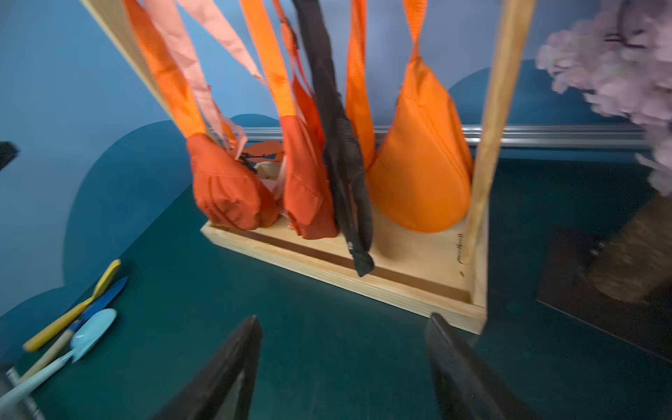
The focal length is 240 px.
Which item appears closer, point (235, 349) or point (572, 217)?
point (235, 349)

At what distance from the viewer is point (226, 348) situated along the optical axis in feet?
0.24

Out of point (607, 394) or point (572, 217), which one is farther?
point (572, 217)

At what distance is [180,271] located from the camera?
56.0 centimetres

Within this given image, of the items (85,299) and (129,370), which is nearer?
(129,370)

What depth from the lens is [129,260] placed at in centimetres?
63.3

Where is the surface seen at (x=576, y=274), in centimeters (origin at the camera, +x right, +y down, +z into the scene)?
(35.7, 10.3, 34.7)

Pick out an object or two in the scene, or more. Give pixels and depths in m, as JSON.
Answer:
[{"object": "toy shovels", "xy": [57, 328], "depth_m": 0.530}]

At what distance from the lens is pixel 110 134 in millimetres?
631

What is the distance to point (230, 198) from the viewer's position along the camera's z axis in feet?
1.22

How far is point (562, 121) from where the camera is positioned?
1.445 ft

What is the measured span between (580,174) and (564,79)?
9.55 inches

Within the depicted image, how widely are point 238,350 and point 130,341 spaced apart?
1.935ft

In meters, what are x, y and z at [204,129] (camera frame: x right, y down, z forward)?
(-0.203, -0.101, 0.364)

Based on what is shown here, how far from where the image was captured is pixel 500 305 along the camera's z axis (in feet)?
1.15

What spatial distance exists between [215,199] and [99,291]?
48.3cm

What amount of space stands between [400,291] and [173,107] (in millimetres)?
415

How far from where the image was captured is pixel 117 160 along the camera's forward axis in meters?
0.65
